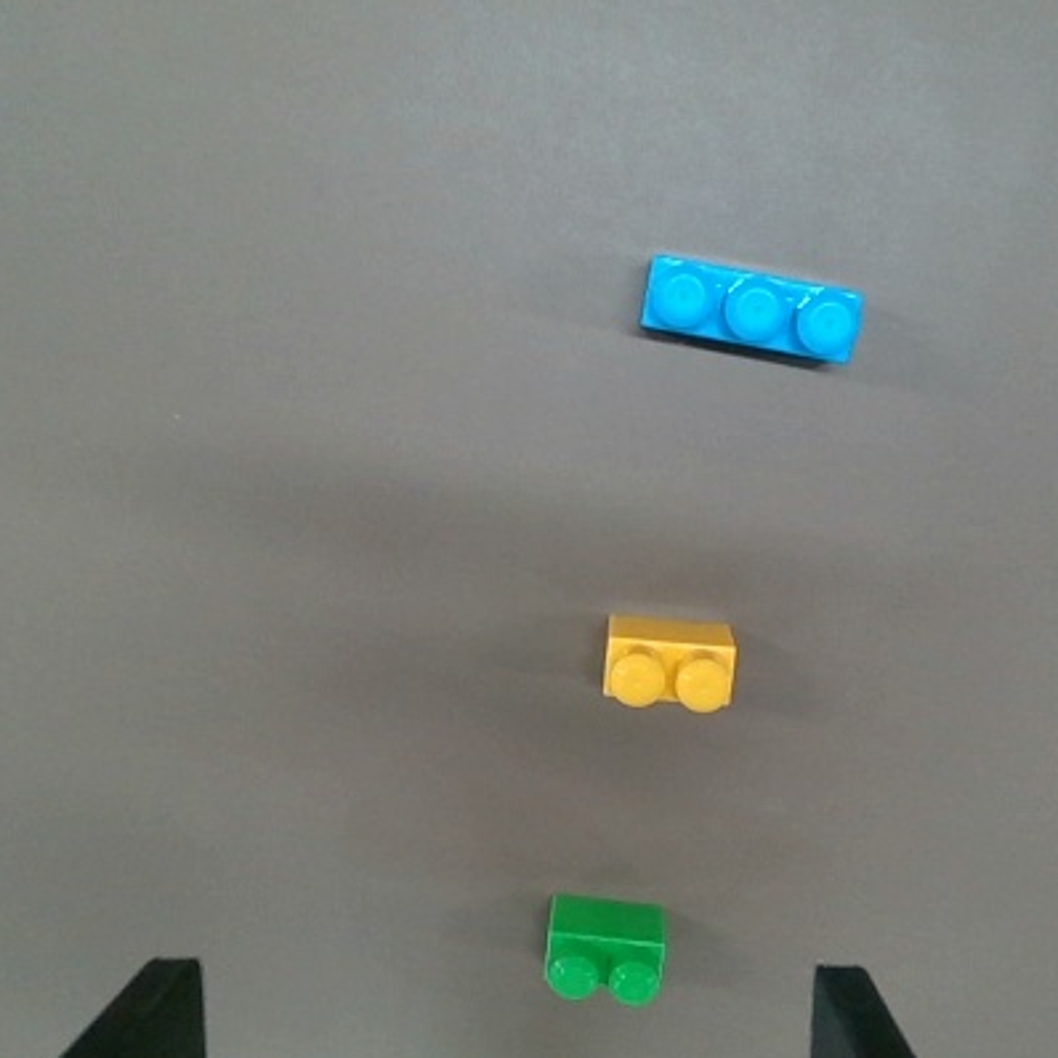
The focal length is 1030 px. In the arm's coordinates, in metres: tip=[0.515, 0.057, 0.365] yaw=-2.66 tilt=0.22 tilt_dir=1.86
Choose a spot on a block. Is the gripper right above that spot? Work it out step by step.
Block: at (695, 299)
Spot straight below the gripper: (587, 499)
Error right in the picture ~ 0.050 m
Error up in the picture ~ 0.097 m
Picture right, in the arm's axes = (cos(yaw), sin(yaw)) = (cos(-2.66), sin(-2.66)) = (-0.886, -0.463)
Picture up, in the arm's axes = (-sin(yaw), cos(yaw)) = (0.463, -0.886)
Move = error right * picture right + error up * picture up = 0.050 * (-0.886, -0.463) + 0.097 * (0.463, -0.886) = (0.001, -0.109) m
Target = tip + move = (0.515, 0.057) + (0.001, -0.109) = (0.516, -0.052) m
Length of the move = sqrt(0.001**2 + (-0.109)**2) = 0.109 m
Lined up (within 0.02 m)? 0.109 >= 0.02, so no
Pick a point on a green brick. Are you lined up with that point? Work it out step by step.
Green brick: at (602, 942)
Spot straight below the gripper: (587, 499)
Error right in the picture ~ 0.006 m
Error up in the picture ~ -0.232 m
Picture right, in the arm's axes = (cos(yaw), sin(yaw)) = (cos(-2.66), sin(-2.66)) = (-0.886, -0.463)
Picture up, in the arm's axes = (-sin(yaw), cos(yaw)) = (0.463, -0.886)
Move = error right * picture right + error up * picture up = 0.006 * (-0.886, -0.463) + (-0.232) * (0.463, -0.886) = (-0.113, 0.203) m
Target = tip + move = (0.515, 0.057) + (-0.113, 0.203) = (0.402, 0.260) m
Length of the move = sqrt((-0.113)**2 + 0.203**2) = 0.232 m
Lined up (within 0.02 m)? 0.232 >= 0.02, so no
